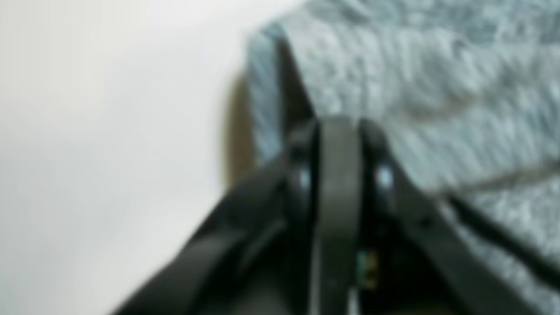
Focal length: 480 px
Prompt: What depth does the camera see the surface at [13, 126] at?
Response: approximately 0.174 meters

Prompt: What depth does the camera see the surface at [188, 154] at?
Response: approximately 0.165 meters

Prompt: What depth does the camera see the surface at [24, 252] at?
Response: approximately 0.172 meters

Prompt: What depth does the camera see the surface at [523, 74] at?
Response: approximately 0.143 meters

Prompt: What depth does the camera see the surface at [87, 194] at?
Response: approximately 0.169 meters

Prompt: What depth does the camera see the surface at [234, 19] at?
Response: approximately 0.164 meters

